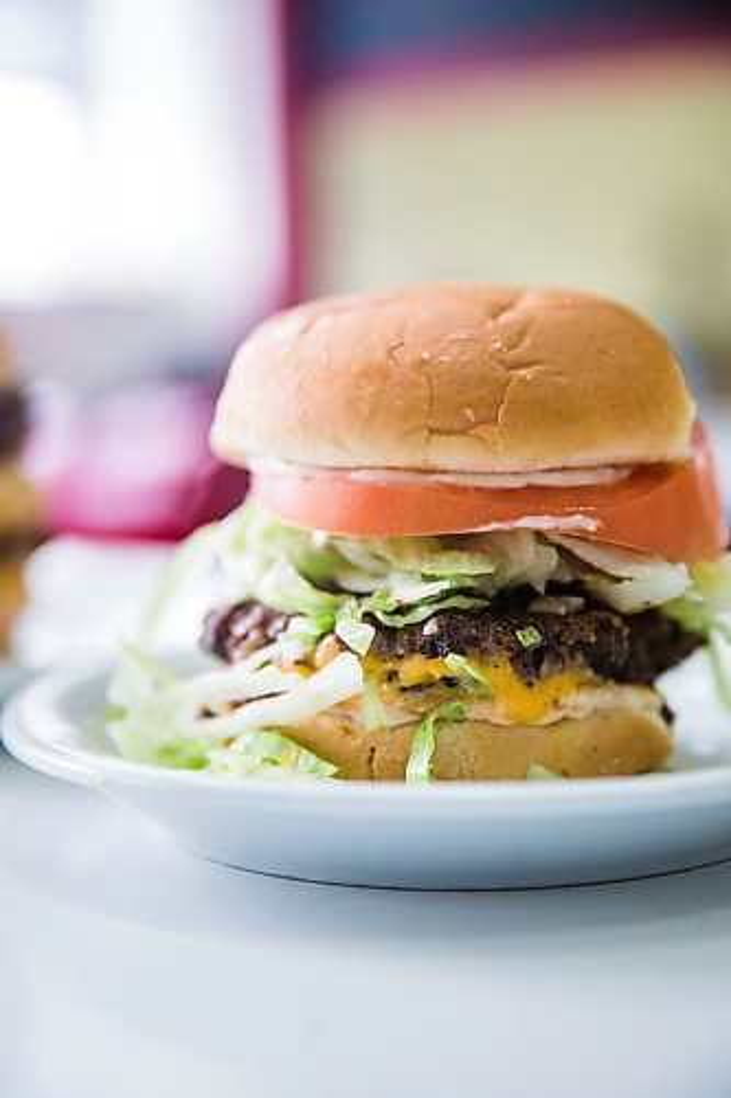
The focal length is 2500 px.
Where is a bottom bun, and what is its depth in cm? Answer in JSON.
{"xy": [495, 745], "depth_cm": 54.5}
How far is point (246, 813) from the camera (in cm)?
47.7
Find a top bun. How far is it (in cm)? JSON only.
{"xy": [453, 383], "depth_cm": 54.0}
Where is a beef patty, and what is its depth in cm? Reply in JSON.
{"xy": [497, 640], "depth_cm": 54.3}
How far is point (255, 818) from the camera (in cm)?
47.8
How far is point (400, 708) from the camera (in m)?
0.543
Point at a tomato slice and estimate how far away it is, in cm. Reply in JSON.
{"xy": [468, 508], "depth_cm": 53.7}
